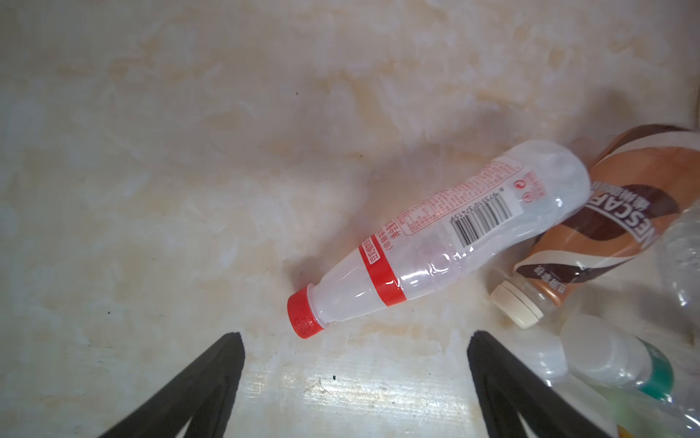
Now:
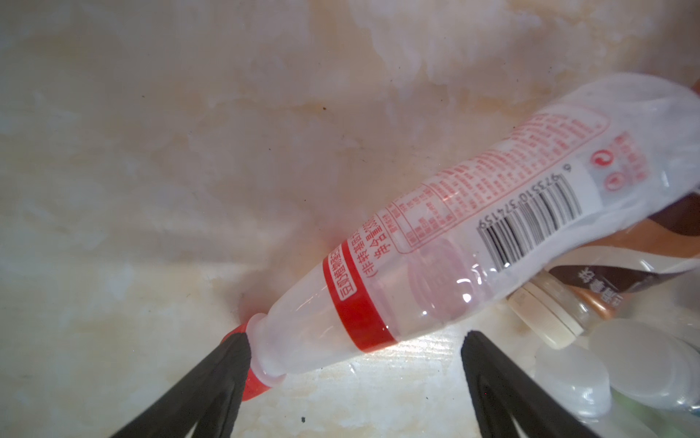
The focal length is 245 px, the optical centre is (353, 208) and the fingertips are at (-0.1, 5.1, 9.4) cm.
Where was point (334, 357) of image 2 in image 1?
[366, 309]
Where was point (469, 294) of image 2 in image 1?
[447, 264]
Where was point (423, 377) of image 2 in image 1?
[426, 354]
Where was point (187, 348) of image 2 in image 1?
[261, 306]
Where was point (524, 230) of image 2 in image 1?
[478, 223]
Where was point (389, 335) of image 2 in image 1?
[401, 292]
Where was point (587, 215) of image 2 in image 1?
[515, 216]
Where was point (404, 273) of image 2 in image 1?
[408, 247]
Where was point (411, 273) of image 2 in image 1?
[413, 248]
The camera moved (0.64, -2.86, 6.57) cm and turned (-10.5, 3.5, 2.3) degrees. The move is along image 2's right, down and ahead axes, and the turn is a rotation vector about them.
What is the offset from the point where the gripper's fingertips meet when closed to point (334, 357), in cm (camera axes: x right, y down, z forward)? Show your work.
Match in image 1: (366, 309)
Lens distortion: small
Without the rotation = (366, 309) rotated by (10.5, -3.5, -2.3) degrees = (354, 259)
Shift in y = 259 - 357 = -98 px
Pixels from centre = 259 - 208 = 51 px
Depth = (focal length * move down - pixels from centre * move ahead) / shift = (245 * (-2.86) - 51 * 6.57) / (-98) = (-700.7 - 335.07) / (-98) = -1035.77 / (-98) = 10.6 cm
Right of the camera ≈ -0.8 cm
Down from the camera ≈ 6.0 cm
From the fingertips = (right, down, depth) - fingertips = (-0.8, 6.0, 10.6) - (-0.1, 5.1, 9.4) = (-0.7, 0.9, 1.2) cm
Is that point where the fingertips would close? maybe
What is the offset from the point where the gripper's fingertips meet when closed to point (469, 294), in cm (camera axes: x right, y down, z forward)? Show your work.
Match in image 1: (447, 264)
Lens distortion: small
Without the rotation = (447, 264) rotated by (10.5, -3.5, -2.3) degrees = (429, 214)
Shift in y = 214 - 294 = -80 px
Pixels from centre = 214 - 208 = 6 px
Depth = (focal length * move down - pixels from centre * move ahead) / shift = (245 * (-2.86) - 6 * 6.57) / (-80) = (-700.7 - 39.42) / (-80) = -740.12 / (-80) = 9.3 cm
Right of the camera ≈ 4.4 cm
Down from the camera ≈ 3.0 cm
From the fingertips = (right, down, depth) - fingertips = (4.4, 3.0, 9.3) - (-0.1, 5.1, 9.4) = (4.5, -2.1, -0.1) cm
Is that point where the fingertips would close? no
